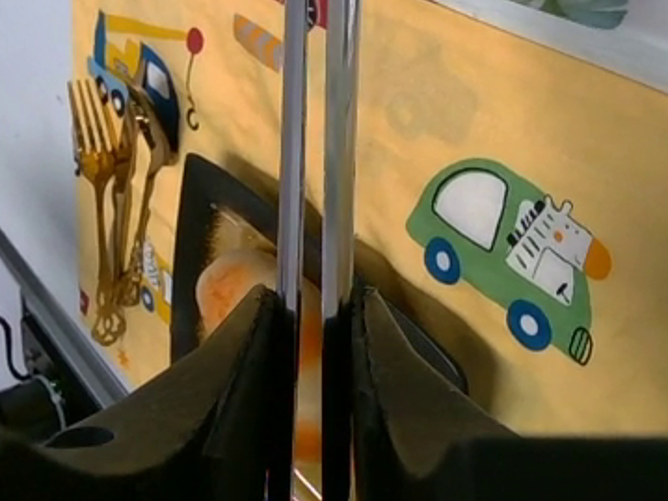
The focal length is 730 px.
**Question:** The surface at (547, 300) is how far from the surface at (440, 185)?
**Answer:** 59 millimeters

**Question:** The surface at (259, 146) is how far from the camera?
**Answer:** 357 millimeters

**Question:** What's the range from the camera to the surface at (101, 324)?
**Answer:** 561 millimeters

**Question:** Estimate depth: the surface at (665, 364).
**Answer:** 225 millimeters

